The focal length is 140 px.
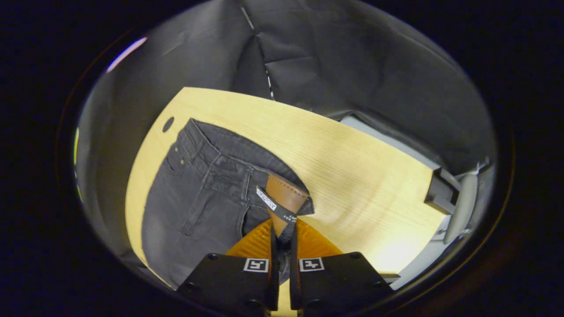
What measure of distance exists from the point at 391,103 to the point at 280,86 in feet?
2.23

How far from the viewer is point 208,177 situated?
0.569 ft

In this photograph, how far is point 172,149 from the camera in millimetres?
223

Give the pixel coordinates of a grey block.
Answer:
[440,191]

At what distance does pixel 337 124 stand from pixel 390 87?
28.55 inches

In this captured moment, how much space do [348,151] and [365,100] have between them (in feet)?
2.65

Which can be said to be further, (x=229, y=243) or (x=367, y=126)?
(x=367, y=126)

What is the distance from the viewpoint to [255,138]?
7.23 inches

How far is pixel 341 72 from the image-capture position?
564 mm

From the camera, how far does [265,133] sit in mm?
182

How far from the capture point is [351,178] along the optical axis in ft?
0.45

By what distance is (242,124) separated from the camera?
198mm

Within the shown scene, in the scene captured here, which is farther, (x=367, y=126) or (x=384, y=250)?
(x=367, y=126)

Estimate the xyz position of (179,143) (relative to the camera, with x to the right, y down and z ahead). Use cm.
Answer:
(-20.2, -4.0, 22.1)

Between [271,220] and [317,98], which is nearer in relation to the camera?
[271,220]

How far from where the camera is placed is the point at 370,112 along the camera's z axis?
75.9 cm

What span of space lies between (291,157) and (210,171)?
0.11 metres

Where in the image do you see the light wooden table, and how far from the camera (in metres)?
(352, 167), 0.141 metres

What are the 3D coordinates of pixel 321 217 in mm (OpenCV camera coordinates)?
(40, 65, 132)
